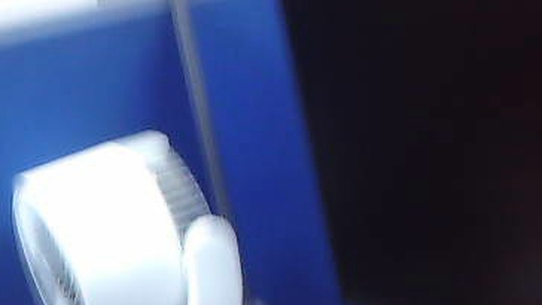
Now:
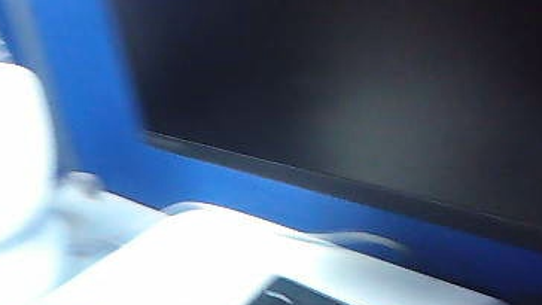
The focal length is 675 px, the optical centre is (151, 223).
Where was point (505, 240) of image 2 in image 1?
out of view
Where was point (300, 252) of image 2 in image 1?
out of view
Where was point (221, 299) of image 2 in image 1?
out of view
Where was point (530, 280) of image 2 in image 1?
out of view
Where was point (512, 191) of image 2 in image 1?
out of view
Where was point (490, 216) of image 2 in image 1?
out of view
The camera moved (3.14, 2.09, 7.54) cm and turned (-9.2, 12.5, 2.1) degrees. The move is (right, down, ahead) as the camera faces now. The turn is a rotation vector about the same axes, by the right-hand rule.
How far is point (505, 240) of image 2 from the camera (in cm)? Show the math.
Match in image 1: out of view, so can't triangulate
Depth by eye ~ 27.4 cm
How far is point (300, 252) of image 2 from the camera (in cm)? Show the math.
Match in image 1: out of view, so can't triangulate
Depth by eye ~ 52.9 cm
